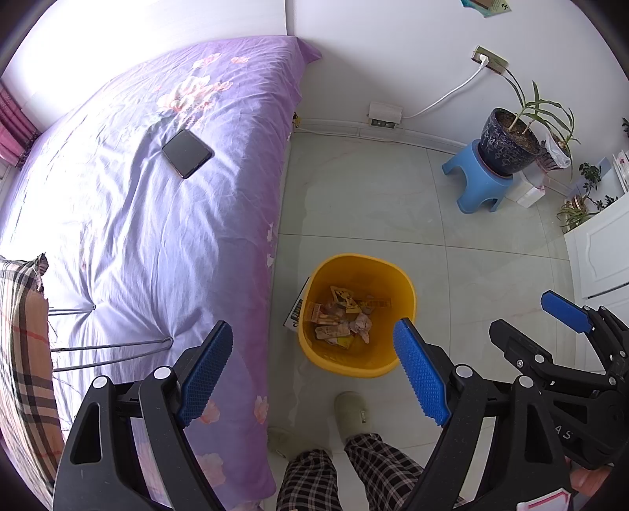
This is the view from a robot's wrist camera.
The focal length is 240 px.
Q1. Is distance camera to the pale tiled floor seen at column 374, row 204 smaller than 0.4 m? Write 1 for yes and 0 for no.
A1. 0

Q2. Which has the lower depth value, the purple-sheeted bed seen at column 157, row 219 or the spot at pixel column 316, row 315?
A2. the purple-sheeted bed seen at column 157, row 219

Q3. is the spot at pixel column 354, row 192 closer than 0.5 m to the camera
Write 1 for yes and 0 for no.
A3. 0

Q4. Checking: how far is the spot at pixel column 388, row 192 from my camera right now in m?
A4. around 0.931 m

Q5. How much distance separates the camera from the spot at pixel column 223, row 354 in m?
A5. around 0.103 m

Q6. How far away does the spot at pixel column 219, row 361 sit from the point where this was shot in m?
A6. around 0.098 m

